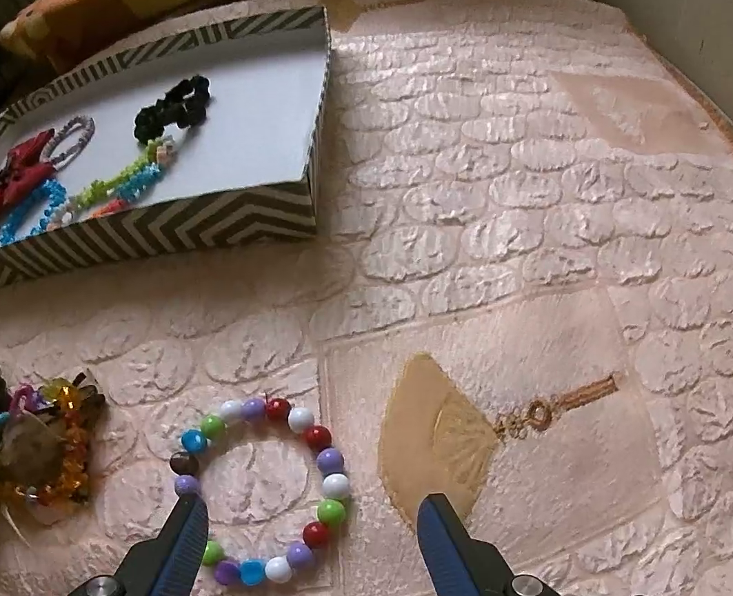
**Question:** Guess how far the spot at column 71, row 232 is from the lens. Measure in cm.
**Answer:** 16.5 cm

**Question:** Guess how far the spot at column 565, row 526 is from the lens. Measure in cm.
**Answer:** 12.2 cm

**Question:** Guess how far the spot at column 614, row 525 is from the lens. Measure in cm.
**Answer:** 12.1 cm

**Question:** Guess how far the spot at column 323, row 332 is from the lens. Measure in cm.
**Answer:** 16.6 cm

**Question:** Guess how far the spot at column 258, row 52 is from the lens. Measure in cm.
**Answer:** 29.4 cm

**Question:** Guess how far the spot at column 596, row 239 is from the lens. Measure in cm.
**Answer:** 18.9 cm

**Question:** distance from camera to the spot at column 552, row 338? Measure in cm.
**Answer:** 16.1 cm

